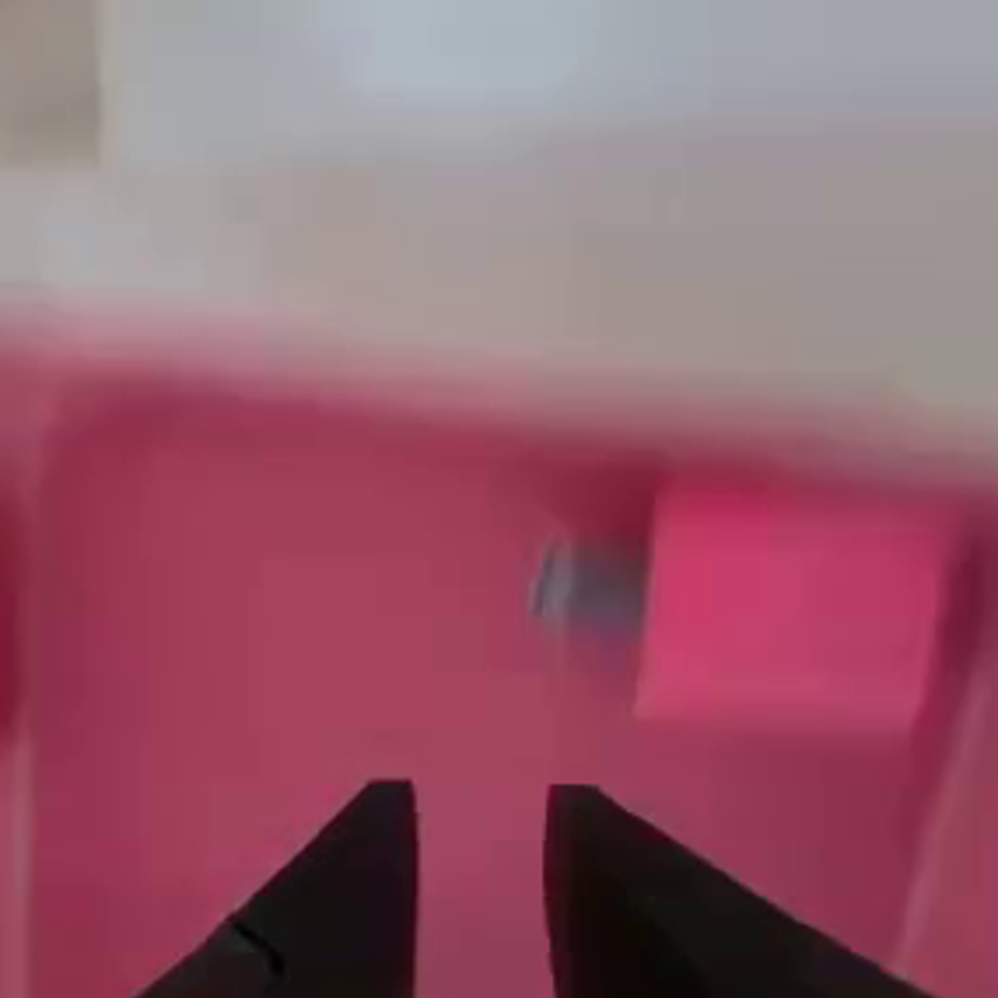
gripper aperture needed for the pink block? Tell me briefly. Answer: The pink block: about 0.039 m.
